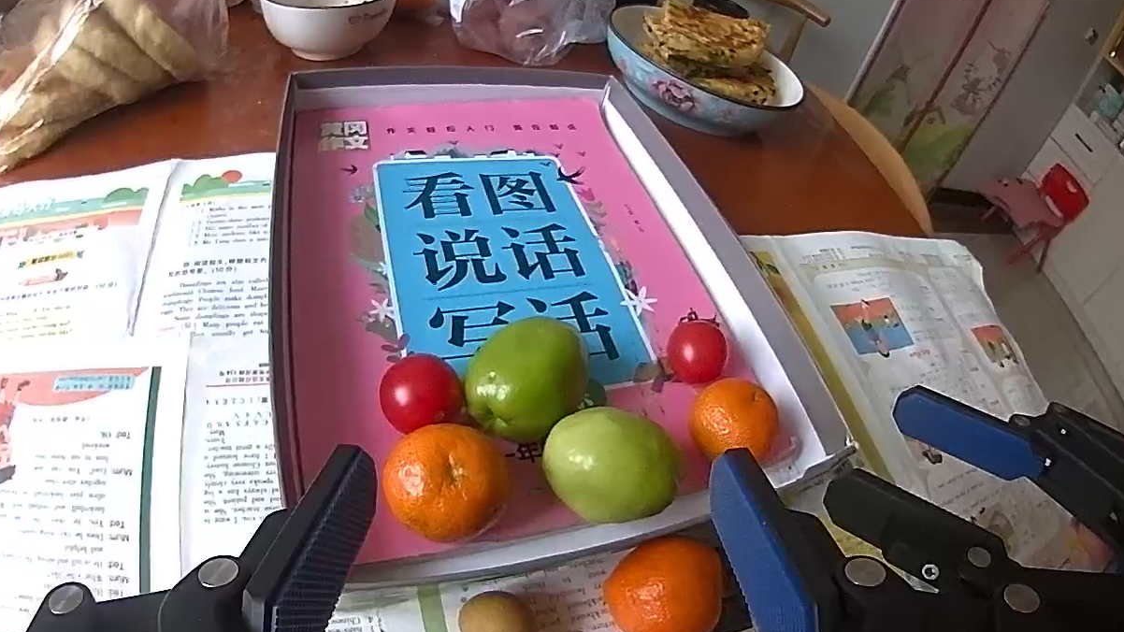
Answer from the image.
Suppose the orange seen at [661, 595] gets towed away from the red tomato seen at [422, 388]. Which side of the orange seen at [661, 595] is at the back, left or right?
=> left
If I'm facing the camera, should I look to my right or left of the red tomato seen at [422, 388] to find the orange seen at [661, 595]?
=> left
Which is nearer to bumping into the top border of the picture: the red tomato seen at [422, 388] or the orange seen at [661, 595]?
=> the red tomato
